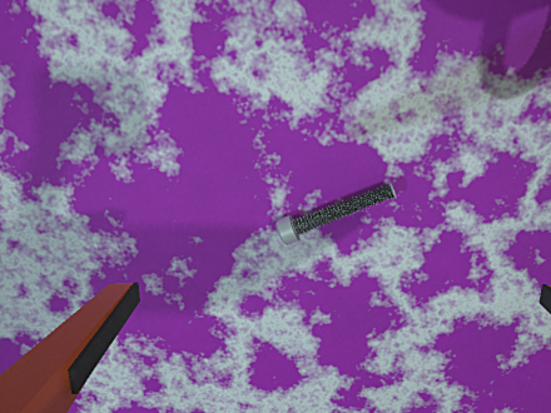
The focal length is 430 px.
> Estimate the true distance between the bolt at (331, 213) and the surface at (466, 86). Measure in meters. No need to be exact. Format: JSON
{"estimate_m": 0.08}
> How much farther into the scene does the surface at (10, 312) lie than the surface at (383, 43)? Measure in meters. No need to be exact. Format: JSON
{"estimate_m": 0.06}
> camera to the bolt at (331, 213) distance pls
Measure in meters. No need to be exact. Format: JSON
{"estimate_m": 0.19}
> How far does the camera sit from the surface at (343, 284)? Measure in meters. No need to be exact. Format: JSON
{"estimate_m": 0.21}
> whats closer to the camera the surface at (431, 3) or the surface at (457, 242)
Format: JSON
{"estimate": "surface at (431, 3)"}
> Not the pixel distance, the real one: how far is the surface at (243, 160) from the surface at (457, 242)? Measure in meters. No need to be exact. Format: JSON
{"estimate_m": 0.11}
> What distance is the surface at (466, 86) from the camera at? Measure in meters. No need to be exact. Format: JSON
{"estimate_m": 0.17}
